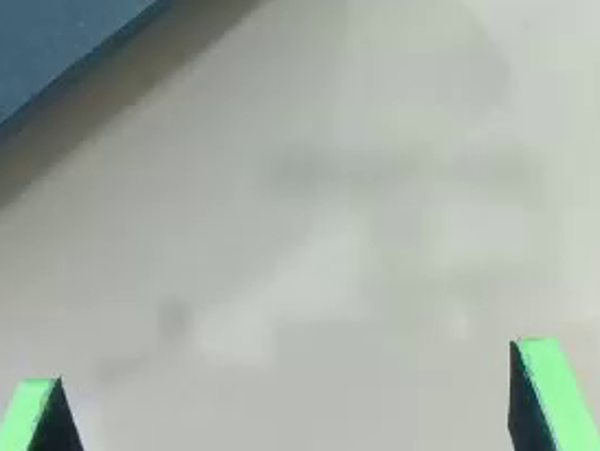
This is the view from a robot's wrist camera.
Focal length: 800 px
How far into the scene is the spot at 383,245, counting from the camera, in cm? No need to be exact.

I'd estimate 24 centimetres.

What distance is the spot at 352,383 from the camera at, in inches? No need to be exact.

It's roughly 10 inches from the lens.

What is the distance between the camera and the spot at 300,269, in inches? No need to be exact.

Maybe 10 inches.

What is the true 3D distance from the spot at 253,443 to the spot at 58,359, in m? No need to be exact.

Looks like 0.07 metres.

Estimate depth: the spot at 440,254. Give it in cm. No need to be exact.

Roughly 24 centimetres from the viewpoint.

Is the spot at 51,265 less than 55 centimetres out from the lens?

yes

